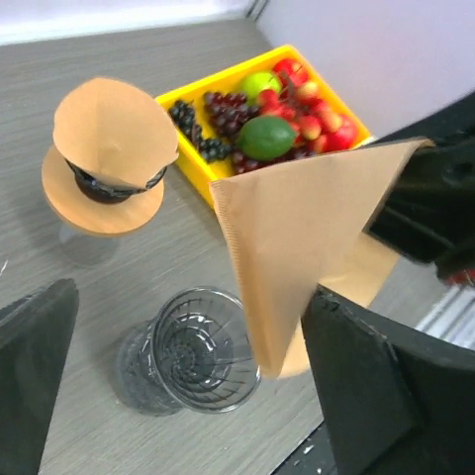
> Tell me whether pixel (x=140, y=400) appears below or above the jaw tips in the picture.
Below
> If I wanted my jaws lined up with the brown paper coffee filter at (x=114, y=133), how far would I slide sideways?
Left 7.2 centimeters
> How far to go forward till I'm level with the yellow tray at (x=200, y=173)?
Around 35.2 centimeters
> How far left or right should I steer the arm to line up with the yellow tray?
Right 1.3 centimeters
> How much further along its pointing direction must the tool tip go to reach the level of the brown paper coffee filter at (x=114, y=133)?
Around 23.2 centimeters
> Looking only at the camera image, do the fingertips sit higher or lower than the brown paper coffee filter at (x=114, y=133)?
Lower
